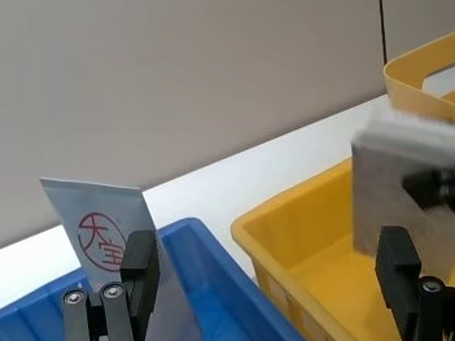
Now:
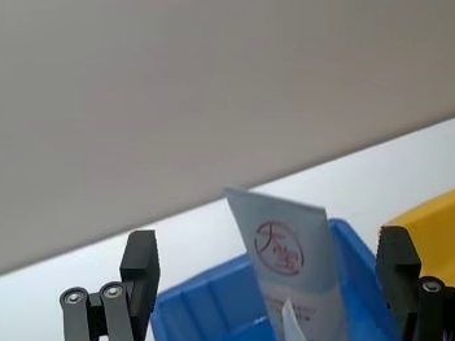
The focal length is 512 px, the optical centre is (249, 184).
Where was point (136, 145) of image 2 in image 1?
out of view
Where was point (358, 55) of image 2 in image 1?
[217, 56]
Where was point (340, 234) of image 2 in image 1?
[194, 232]
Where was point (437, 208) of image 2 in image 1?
[291, 198]
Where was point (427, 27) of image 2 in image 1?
[284, 29]
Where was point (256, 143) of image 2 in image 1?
[117, 150]
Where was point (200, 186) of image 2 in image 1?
hidden
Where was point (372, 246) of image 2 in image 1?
[238, 247]
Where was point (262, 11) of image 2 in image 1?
[109, 9]
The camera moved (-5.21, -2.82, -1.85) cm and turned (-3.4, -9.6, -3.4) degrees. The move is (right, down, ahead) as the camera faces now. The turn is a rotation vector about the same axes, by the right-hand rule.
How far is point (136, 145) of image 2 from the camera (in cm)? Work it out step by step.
In image 1: out of view, so can't triangulate
Depth ≈ 52.8 cm
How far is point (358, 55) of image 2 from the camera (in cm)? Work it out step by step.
In image 1: (217, 56)
Lens distortion: small
Corrected for the turn = (217, 56) rotated by (3.4, 9.6, 3.4) degrees = (312, 23)
Shift in x = 312 - 358 = -46 px
Pixels from centre = 312 - 249 = 63 px
Depth = (focal length · move right - pixels from centre · move ahead) / shift = (512 · (-5.21) - 63 · (-1.85)) / (-46) = (-2667.52 - (-116.55)) / (-46) = -2550.97 / (-46) = 55.5 cm
